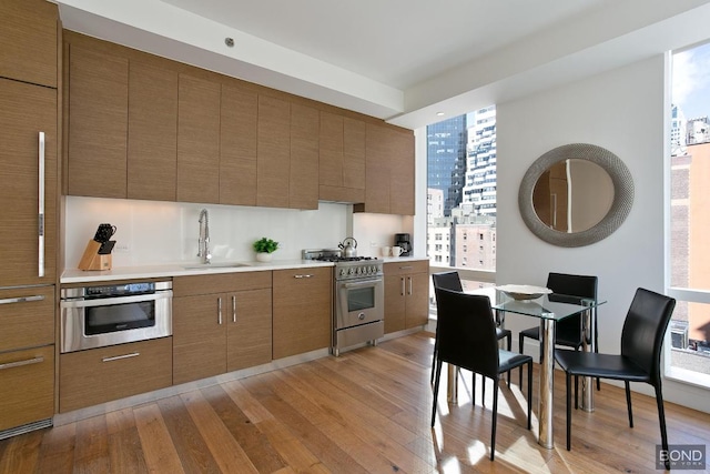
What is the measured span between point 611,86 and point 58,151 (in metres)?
4.26

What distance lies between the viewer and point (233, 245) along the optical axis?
3.62 m

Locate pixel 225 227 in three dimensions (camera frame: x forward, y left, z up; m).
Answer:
(3.58, 1.30, 0.10)

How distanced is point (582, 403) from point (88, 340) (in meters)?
3.49

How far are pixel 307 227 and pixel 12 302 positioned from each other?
2590mm

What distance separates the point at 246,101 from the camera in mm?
3354

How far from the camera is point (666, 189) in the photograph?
2818mm

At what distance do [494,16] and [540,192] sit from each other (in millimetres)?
1670

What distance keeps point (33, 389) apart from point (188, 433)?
97 cm

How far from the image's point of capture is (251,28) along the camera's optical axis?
2.97 m

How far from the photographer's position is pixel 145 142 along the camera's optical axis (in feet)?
9.32

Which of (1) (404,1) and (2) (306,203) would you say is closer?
(1) (404,1)

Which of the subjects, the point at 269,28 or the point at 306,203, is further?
the point at 306,203

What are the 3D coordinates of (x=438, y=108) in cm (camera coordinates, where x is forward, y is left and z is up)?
(400, -94, 145)

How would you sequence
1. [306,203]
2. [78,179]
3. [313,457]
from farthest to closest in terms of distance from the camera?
[306,203], [78,179], [313,457]

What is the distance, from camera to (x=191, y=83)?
3.05 metres

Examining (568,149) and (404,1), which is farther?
(568,149)

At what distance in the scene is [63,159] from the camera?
8.22 ft

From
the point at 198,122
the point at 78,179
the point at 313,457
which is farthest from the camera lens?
the point at 198,122

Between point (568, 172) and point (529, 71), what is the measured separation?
3.27 ft

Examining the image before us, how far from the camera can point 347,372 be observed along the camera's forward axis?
325 centimetres

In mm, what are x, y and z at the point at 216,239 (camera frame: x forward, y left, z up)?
(3521, 1368, -22)

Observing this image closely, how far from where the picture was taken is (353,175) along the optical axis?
13.7 feet
